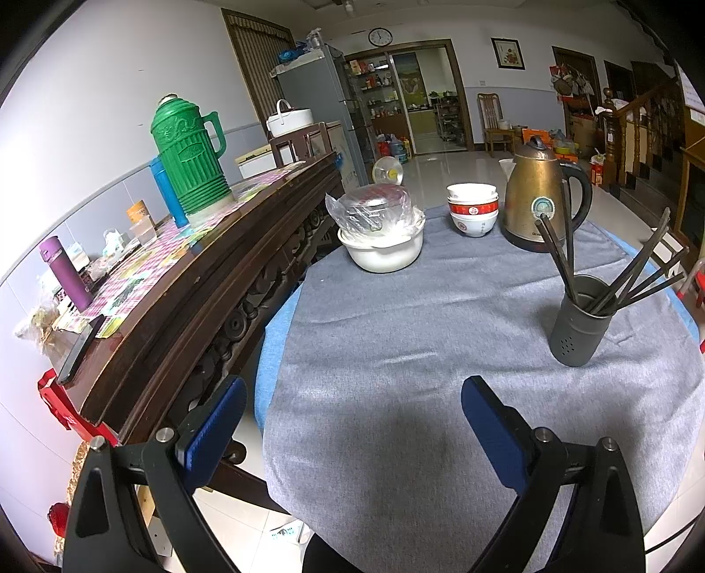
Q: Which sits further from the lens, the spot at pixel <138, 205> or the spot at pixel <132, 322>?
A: The spot at pixel <138, 205>
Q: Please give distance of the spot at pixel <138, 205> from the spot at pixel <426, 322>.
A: 1096 mm
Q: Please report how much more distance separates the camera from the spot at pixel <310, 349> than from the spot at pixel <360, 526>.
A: 218 mm
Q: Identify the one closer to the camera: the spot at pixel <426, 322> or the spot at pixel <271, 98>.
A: The spot at pixel <426, 322>
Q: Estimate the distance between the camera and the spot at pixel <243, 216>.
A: 455 mm
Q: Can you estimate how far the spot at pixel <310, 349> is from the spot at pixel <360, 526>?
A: 282 mm
